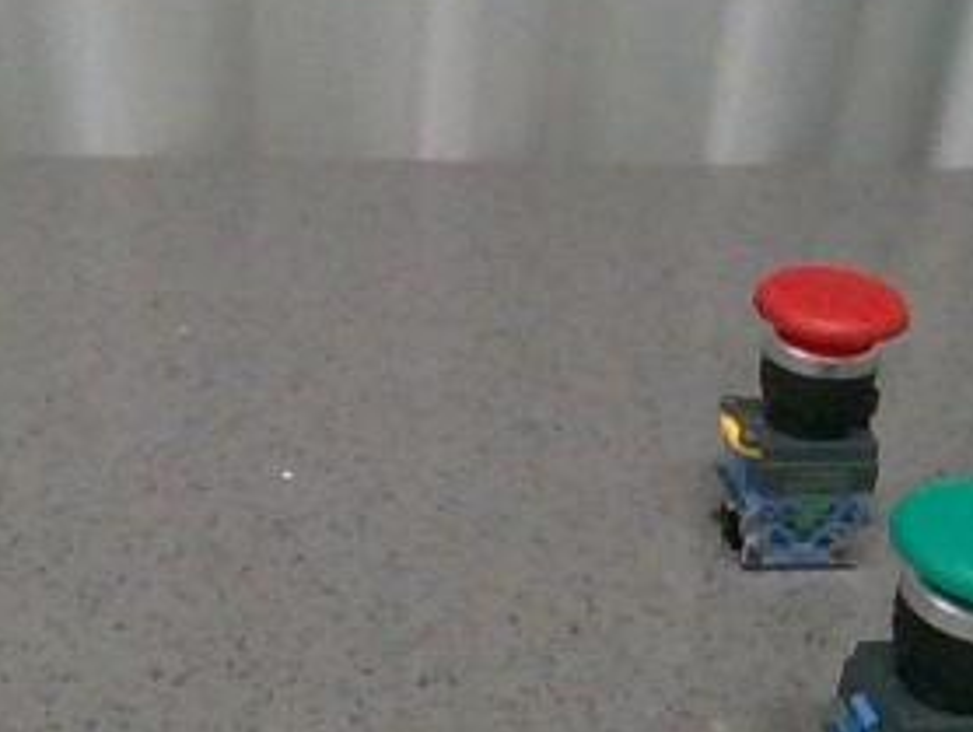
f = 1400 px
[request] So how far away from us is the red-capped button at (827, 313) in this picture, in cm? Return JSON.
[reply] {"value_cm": 35.2}
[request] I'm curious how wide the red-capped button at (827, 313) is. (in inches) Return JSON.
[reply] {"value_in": 1.5}
